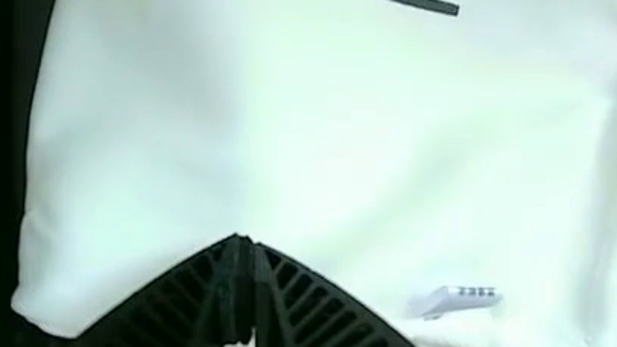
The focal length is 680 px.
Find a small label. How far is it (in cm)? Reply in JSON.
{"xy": [456, 299], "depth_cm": 15.1}
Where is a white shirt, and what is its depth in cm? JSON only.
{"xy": [400, 98], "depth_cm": 14.7}
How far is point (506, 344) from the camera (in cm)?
15.3
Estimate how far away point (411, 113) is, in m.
0.148
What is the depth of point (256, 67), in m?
0.142
